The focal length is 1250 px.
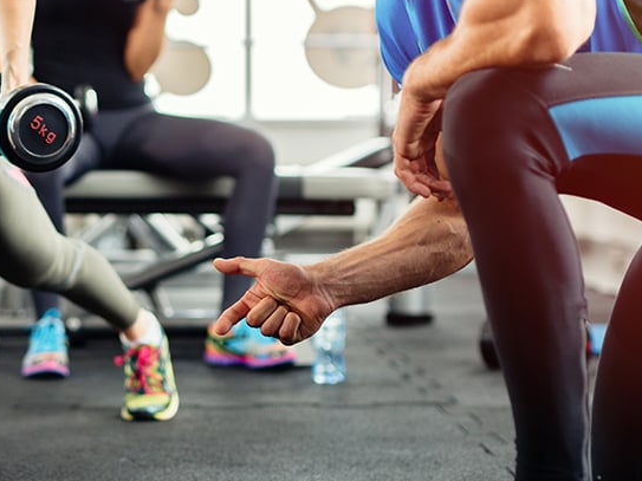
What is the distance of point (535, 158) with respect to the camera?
47.8 inches

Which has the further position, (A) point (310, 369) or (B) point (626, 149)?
(A) point (310, 369)

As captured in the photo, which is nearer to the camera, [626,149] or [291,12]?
[626,149]

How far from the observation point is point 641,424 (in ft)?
4.88

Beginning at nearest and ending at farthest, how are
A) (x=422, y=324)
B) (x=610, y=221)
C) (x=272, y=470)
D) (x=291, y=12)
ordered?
1. (x=272, y=470)
2. (x=422, y=324)
3. (x=610, y=221)
4. (x=291, y=12)

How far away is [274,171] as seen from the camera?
320 cm

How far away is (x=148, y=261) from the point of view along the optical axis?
4084 mm

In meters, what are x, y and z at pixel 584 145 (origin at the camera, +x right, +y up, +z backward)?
(0.25, 0.09, -1.25)

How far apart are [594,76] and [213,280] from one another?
3040 millimetres

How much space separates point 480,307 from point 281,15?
2.81 m

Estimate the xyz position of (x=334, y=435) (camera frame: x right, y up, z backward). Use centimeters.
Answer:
(2, -35, -231)

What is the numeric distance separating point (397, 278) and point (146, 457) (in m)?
0.79

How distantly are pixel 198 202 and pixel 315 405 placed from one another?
804 mm

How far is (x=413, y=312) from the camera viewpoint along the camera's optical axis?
397 cm

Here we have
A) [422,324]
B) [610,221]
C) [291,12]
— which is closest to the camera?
[422,324]

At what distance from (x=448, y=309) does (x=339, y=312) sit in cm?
74

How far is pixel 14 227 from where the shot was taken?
2031 millimetres

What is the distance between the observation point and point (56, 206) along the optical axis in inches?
116

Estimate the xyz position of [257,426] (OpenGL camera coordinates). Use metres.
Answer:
(-0.12, -0.35, -2.38)

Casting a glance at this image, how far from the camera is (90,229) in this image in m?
3.97

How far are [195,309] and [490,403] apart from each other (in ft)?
5.56

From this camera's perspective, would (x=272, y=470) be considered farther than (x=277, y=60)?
No

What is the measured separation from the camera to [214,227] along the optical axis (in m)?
4.47
